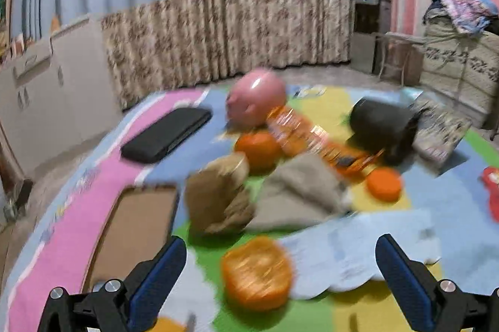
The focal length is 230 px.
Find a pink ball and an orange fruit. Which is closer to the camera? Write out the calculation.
Pink ball: pixel (256, 99), depth ≈ 29.4 cm
Orange fruit: pixel (256, 278), depth ≈ 12.2 cm
Comparison: 12.2 < 29.4
Closer to the camera: orange fruit
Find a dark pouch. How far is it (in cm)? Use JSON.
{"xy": [380, 125], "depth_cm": 23.8}
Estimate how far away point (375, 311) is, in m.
0.127
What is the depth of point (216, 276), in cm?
15.3
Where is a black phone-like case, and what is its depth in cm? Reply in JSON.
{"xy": [167, 133], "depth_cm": 29.9}
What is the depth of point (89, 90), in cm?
109.6
